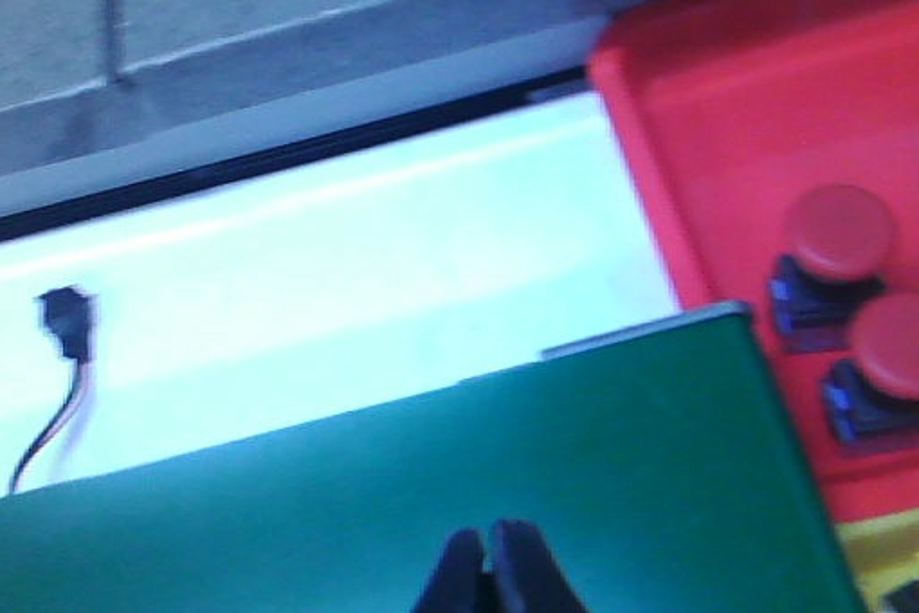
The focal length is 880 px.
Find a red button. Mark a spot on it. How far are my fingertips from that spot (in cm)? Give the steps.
Where the fingertips would meet: pixel (500, 595), depth ~ 11.7 cm
Red button: pixel (910, 343), depth ~ 28.5 cm
Forward = object depth - fingertip depth = 28.5 - 11.7 = 16.8 cm
Right of the fingertips ~ 13.2 cm
Down from the fingertips ~ -3.6 cm
Total distance = sqrt(forward**2 + right**2 + down**2) = sqrt(16.8**2 + 13.2**2 + (-3.6)**2) = 21.7 cm
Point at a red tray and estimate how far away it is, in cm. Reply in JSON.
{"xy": [874, 67], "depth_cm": 41.8}
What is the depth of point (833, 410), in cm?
33.4
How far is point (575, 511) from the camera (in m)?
0.290
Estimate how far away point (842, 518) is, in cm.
30.9
